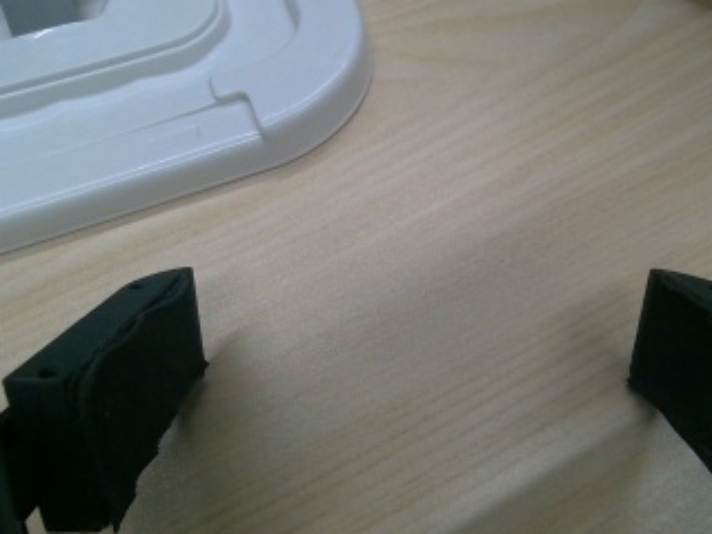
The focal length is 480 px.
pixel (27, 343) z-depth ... 10.5 centimetres
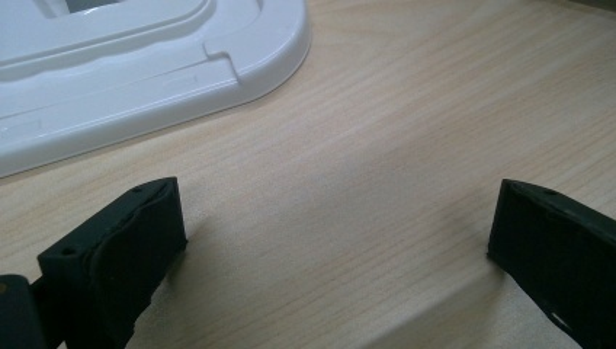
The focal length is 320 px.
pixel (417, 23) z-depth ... 14.0 centimetres
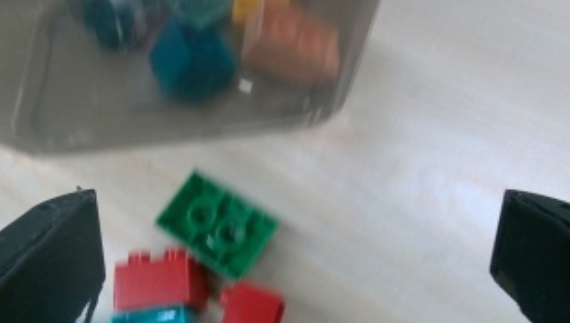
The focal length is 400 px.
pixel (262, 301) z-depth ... 15.4 centimetres
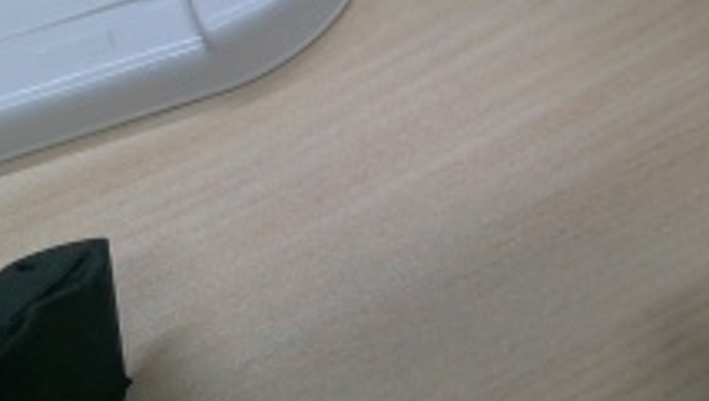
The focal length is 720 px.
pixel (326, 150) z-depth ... 11.8 centimetres
